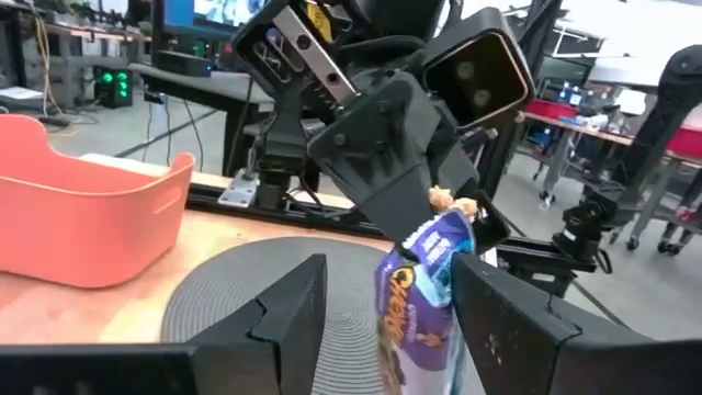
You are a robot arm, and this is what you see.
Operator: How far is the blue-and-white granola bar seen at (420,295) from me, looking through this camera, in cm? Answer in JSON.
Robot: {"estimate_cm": 11.5}
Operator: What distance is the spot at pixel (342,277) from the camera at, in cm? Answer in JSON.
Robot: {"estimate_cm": 50.0}
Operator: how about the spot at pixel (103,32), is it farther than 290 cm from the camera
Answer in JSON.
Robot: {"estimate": true}
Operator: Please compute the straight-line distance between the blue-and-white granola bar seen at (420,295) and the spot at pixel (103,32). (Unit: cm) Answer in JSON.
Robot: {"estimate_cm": 538.7}
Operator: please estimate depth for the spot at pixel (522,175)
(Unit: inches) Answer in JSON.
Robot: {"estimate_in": 208.5}
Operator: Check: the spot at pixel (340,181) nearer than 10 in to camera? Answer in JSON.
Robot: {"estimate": true}
